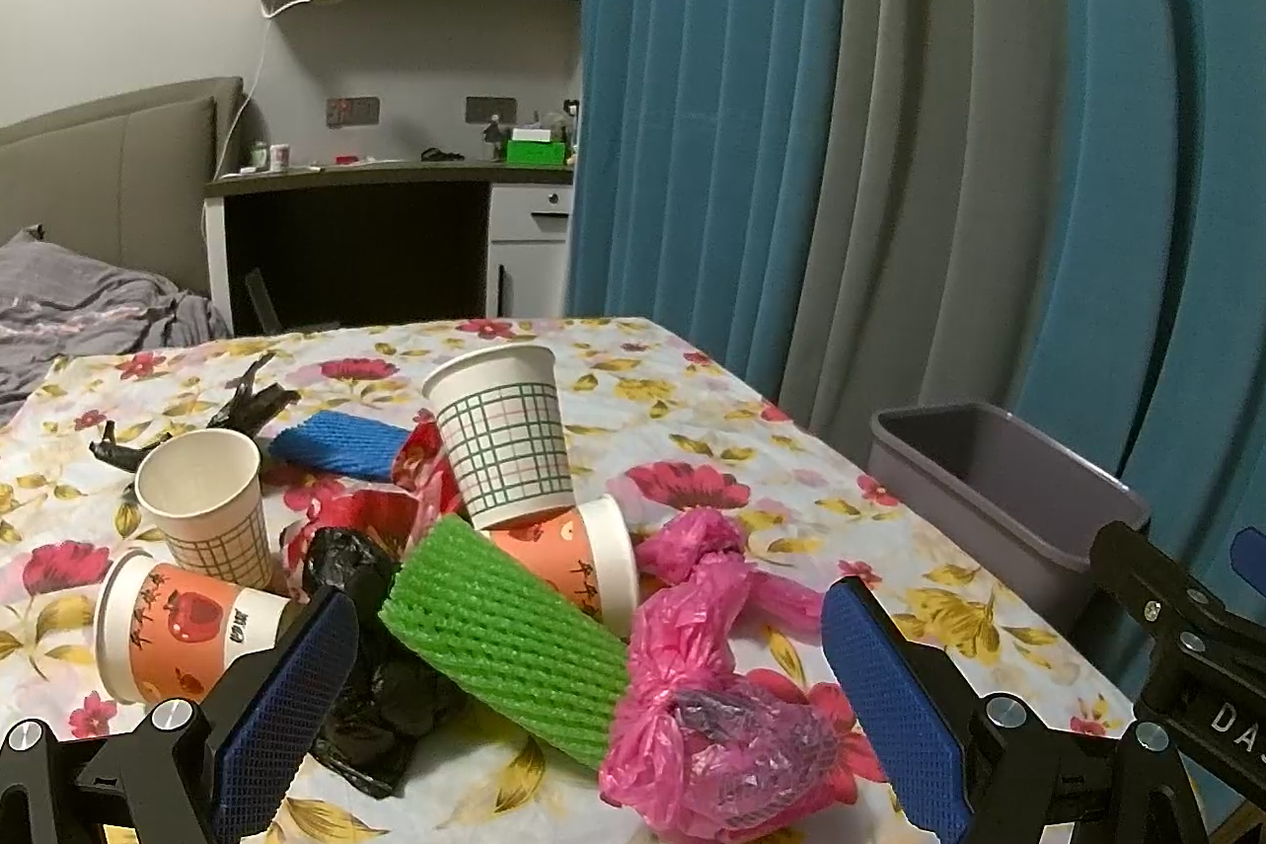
Prompt: Range to the grid-print paper cup @ (495, 398)?
Response: Roughly 11 inches from the viewpoint.

Prompt: need distance the pink plastic bag @ (720, 763) to the grey bin @ (994, 482)
Response: Just about 22 inches.

Prompt: closest to cam between the grey bin and the pink plastic bag @ (720, 763)?
Response: It's the pink plastic bag.

Prompt: Can u tell how long the grid-print paper cup @ (495, 398) is
Response: Looks like 3 inches.

